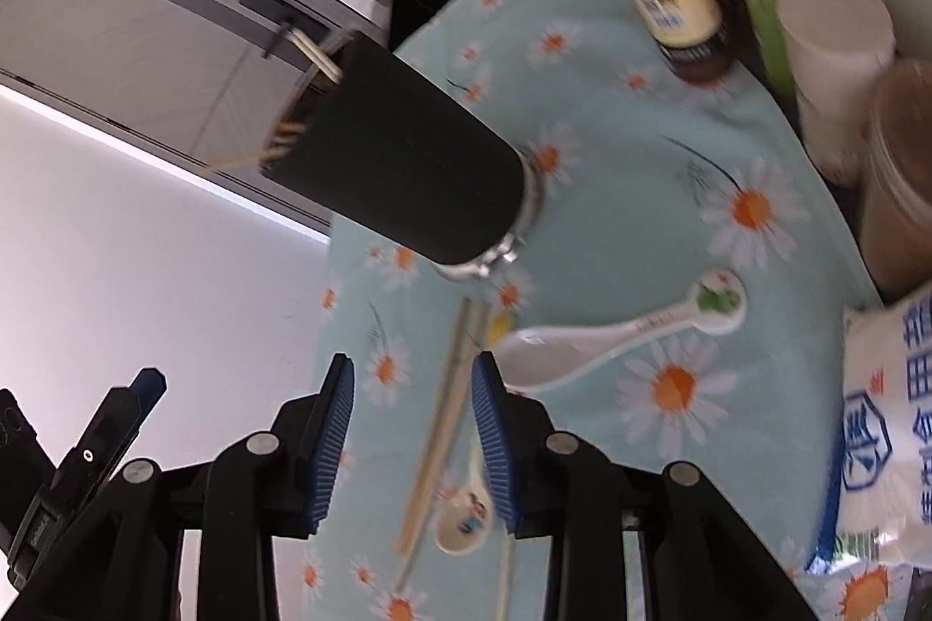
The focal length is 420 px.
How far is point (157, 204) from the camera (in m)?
1.412
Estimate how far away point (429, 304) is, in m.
0.337
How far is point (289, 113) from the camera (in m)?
0.279
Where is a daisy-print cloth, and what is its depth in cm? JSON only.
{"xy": [670, 180], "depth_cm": 20.6}
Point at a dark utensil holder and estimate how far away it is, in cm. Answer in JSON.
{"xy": [389, 153], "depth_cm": 22.6}
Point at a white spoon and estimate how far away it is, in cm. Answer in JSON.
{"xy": [537, 360], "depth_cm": 22.0}
